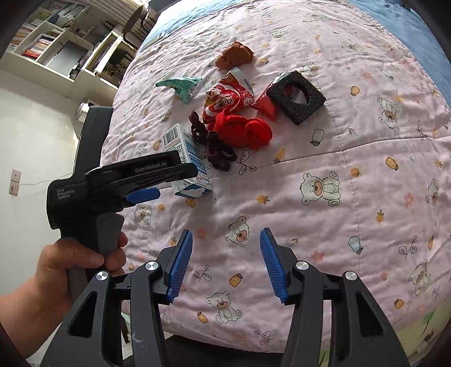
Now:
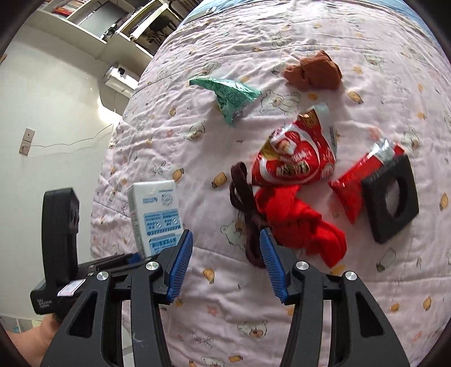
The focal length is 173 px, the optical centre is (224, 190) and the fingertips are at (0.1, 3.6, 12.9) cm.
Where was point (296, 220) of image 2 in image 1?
[229, 123]
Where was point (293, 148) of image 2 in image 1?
[219, 91]
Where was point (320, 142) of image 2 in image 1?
[239, 88]
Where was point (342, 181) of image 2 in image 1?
[257, 101]
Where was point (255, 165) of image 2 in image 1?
[203, 113]
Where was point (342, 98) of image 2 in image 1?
[255, 65]
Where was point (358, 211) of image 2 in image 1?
[273, 111]
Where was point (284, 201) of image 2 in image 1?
[220, 116]
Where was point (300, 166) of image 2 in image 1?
[226, 99]
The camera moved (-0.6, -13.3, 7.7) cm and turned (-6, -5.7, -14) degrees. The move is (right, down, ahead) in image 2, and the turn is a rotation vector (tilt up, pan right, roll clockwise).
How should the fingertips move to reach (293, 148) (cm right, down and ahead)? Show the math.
Match in image 1: (219, 91)
Lens distortion: too large to triangulate
Estimated depth: about 14.3 cm
Right of the camera: about 6.2 cm
Down from the camera: about -3.7 cm
Offset = (right, down, depth) - fingertips = (6.2, -3.7, 14.3) - (0.1, 3.6, 12.9) = (6.1, -7.3, 1.4) cm
Between the fingers? no
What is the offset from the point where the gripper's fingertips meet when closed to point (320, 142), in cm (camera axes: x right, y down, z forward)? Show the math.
Match in image 1: (239, 88)
Lens distortion: too large to triangulate
Estimated depth: about 15.5 cm
Right of the camera: about 9.9 cm
Down from the camera: about -4.9 cm
Offset = (right, down, depth) - fingertips = (9.9, -4.9, 15.5) - (0.1, 3.6, 12.9) = (9.8, -8.5, 2.6) cm
Between the fingers? no
